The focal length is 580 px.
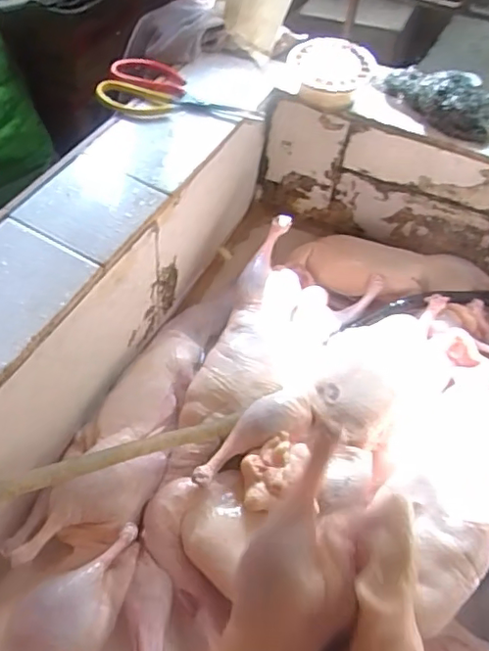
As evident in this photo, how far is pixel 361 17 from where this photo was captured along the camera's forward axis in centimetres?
116.7

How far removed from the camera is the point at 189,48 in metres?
0.673

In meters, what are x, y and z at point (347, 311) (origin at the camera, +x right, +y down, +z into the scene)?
(0.121, -0.016, 0.681)

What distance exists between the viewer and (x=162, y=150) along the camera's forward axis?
0.580 m

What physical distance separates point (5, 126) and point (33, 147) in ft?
0.256

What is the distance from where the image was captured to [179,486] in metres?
0.529

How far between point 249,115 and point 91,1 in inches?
32.39

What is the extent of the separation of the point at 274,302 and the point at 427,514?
0.919ft

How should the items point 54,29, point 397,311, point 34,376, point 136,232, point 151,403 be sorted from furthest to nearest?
point 54,29, point 397,311, point 151,403, point 136,232, point 34,376

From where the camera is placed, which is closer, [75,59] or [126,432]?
[126,432]

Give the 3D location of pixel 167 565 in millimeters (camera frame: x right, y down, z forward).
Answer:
(-68, 211, 510)

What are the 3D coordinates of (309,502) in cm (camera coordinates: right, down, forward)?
(3.9, 10.7, 35.1)

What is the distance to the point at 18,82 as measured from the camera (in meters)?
1.264

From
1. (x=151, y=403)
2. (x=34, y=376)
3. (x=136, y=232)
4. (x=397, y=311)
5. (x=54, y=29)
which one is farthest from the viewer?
(x=54, y=29)

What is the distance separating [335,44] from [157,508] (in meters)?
0.545

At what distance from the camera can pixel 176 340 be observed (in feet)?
2.074

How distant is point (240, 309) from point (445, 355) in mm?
235

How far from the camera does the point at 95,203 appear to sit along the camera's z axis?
527 mm

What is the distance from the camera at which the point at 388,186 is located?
2.385 feet

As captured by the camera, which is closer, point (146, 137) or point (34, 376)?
point (34, 376)

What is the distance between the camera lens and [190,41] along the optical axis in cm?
66.8

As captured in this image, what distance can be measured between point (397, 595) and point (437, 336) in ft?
1.284

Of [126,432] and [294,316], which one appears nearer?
[126,432]
